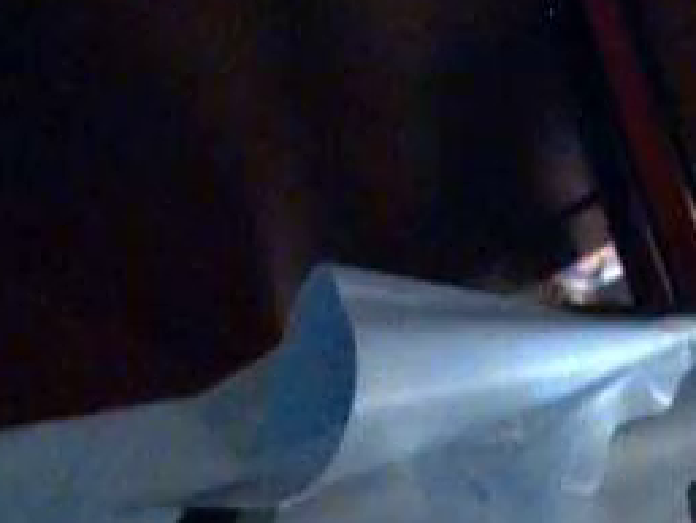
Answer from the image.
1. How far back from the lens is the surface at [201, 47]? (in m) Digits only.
0.481
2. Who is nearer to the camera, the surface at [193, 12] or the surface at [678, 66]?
surface at [678, 66]
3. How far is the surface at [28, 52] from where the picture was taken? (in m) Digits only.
0.484
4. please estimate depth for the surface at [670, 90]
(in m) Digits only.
0.302
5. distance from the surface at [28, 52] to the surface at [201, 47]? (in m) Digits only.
0.091
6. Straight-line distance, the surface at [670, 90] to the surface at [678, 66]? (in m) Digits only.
0.007
